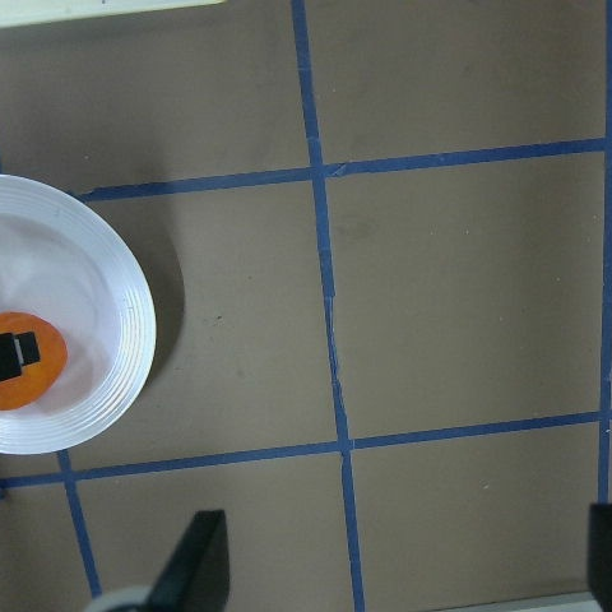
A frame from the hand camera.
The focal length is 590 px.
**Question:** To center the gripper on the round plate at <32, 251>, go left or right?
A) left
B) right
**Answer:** A

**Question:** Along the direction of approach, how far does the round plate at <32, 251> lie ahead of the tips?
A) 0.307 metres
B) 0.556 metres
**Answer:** A

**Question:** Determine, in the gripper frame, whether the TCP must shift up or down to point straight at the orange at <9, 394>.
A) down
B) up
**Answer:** A

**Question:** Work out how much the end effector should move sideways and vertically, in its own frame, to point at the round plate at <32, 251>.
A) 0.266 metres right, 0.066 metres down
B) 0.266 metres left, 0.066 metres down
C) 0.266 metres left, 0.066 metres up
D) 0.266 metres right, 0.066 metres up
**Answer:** C

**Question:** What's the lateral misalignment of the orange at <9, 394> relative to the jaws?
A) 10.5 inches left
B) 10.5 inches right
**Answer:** A

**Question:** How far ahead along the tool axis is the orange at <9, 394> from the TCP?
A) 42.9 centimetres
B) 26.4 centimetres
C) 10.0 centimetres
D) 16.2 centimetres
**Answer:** B

